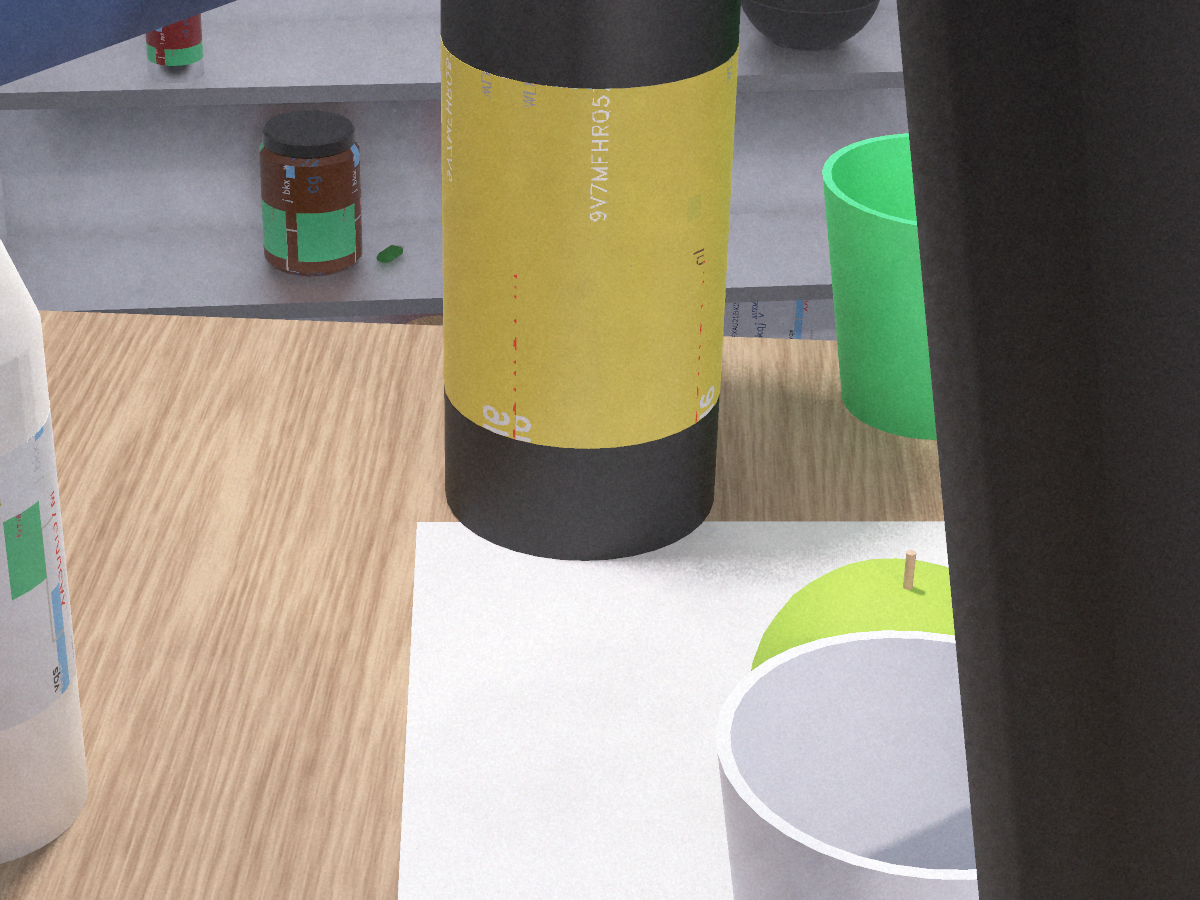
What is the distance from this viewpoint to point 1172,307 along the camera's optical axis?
226 mm

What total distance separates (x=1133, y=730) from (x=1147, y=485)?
0.028 metres

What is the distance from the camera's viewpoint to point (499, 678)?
0.682 metres

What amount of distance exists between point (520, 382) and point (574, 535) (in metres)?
0.054

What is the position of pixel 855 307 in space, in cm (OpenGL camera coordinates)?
(8.6, 4.8, -79.8)

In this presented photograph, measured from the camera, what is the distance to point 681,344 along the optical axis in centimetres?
71.4

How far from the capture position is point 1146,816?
0.821ft

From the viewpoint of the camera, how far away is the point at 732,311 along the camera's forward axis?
2224 millimetres

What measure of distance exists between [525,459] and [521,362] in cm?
3.3

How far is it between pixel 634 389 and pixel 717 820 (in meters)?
0.146

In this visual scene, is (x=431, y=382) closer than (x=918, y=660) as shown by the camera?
No

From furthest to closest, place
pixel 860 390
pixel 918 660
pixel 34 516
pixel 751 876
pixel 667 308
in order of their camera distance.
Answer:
pixel 860 390
pixel 667 308
pixel 34 516
pixel 918 660
pixel 751 876

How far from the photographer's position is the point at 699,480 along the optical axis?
749mm

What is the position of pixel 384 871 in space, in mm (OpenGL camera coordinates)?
(-55, -108, -606)

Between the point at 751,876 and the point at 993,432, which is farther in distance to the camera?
the point at 751,876

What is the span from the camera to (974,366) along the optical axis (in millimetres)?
248

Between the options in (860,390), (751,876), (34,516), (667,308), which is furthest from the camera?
(860,390)

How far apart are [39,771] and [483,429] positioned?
0.188 m

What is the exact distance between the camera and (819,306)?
2.213 m

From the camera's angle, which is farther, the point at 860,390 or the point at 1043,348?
the point at 860,390

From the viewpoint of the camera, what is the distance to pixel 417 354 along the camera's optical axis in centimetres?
86.0

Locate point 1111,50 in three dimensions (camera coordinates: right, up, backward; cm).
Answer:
(4.7, 3.7, -21.9)

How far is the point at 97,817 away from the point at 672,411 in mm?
214
